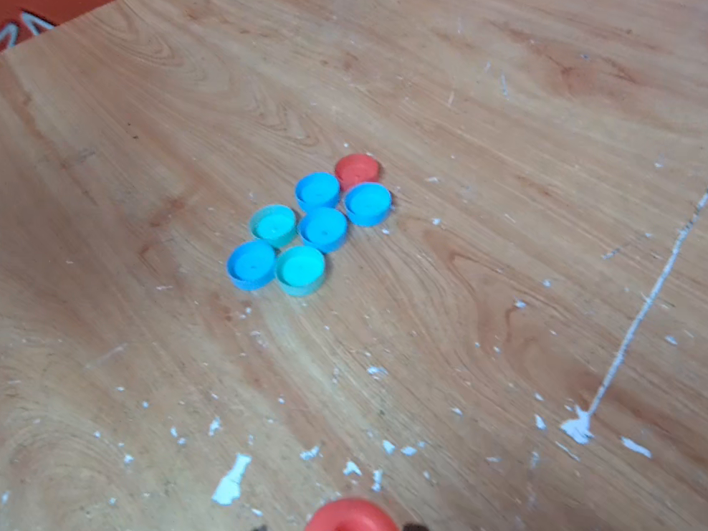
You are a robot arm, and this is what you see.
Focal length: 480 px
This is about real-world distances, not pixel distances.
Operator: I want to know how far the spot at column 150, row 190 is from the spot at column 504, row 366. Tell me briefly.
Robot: I get 0.23 metres.
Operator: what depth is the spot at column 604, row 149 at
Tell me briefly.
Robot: 0.29 metres.
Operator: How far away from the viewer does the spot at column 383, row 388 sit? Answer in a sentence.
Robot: The camera is 0.21 metres from the spot at column 383, row 388.
